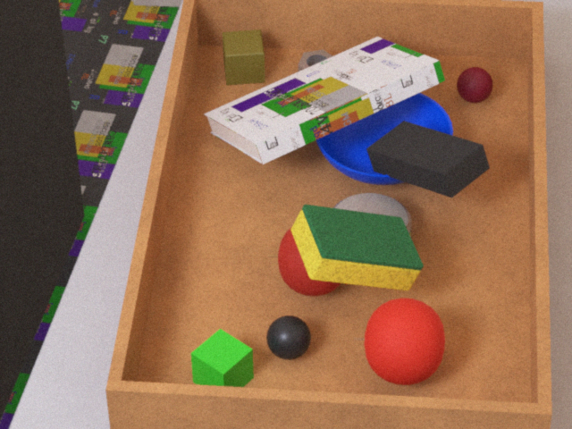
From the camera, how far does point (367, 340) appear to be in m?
1.795

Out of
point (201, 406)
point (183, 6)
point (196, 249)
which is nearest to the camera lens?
point (201, 406)

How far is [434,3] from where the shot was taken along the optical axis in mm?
2137

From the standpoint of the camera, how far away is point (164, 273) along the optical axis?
193.9 cm

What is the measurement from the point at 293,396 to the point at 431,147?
34.7 cm

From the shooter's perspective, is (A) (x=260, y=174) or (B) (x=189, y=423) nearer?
(B) (x=189, y=423)

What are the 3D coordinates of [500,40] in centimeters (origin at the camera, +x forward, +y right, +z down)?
(216.3, 24.1, -19.6)

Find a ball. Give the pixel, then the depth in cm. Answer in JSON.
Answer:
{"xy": [475, 85], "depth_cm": 209.5}

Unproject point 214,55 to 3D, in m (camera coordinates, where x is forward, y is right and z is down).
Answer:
(2.189, -0.081, -0.181)

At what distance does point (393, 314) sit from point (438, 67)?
0.336 meters

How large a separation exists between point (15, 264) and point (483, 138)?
1.004 metres

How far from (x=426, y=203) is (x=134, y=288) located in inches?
13.92

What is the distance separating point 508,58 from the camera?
2.179m

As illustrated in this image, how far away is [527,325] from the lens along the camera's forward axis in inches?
74.03

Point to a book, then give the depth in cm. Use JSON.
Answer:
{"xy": [323, 98], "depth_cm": 200.6}

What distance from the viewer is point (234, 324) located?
188.6 cm

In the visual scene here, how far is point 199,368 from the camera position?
181.0 cm

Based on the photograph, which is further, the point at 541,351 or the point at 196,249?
the point at 196,249

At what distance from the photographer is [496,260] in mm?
1946
